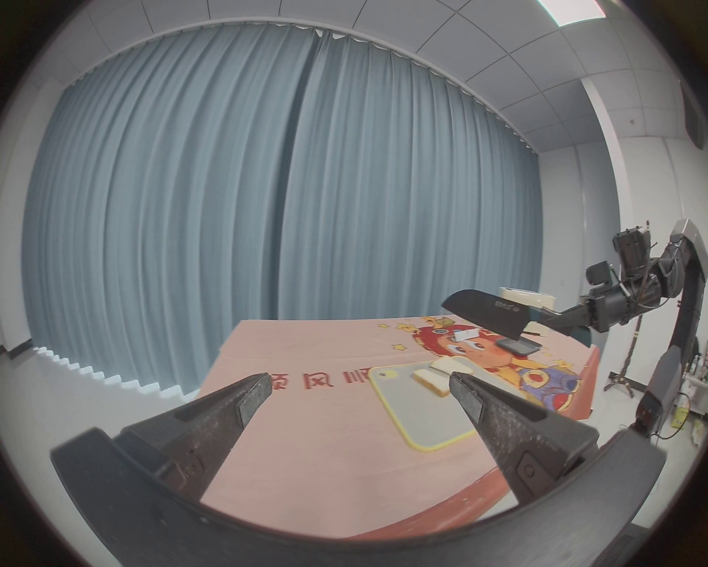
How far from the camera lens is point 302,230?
3.404ft

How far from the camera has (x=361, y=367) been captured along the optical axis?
0.372 metres

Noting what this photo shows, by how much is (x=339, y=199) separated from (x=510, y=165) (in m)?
2.018

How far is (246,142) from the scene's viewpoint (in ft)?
2.735

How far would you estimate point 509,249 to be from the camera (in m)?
1.647

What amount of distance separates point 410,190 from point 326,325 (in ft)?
3.542

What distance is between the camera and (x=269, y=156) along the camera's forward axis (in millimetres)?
888

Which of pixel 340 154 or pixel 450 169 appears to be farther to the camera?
pixel 450 169

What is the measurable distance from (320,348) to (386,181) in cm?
111.4

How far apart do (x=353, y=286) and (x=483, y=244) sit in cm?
125.7

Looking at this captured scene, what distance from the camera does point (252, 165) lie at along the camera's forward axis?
87.3 cm

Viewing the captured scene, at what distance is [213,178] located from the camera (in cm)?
82.3

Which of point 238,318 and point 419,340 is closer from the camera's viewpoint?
point 419,340

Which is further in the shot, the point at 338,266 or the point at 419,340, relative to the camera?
the point at 338,266

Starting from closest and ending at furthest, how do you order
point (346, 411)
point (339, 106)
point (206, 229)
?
point (346, 411)
point (206, 229)
point (339, 106)

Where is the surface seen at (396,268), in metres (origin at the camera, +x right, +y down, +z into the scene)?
(0.287, -0.089, 1.263)

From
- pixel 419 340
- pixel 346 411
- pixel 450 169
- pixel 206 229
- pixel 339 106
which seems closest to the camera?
pixel 346 411

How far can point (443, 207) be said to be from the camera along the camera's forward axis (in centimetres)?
131.1

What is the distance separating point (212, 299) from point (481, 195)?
2171 mm

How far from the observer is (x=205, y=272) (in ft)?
2.950

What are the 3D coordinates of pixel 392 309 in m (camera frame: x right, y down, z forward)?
(0.273, 0.190, 1.298)

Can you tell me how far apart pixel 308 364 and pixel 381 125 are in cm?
145.8

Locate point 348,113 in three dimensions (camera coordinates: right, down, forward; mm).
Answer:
(-32, -1099, 1003)
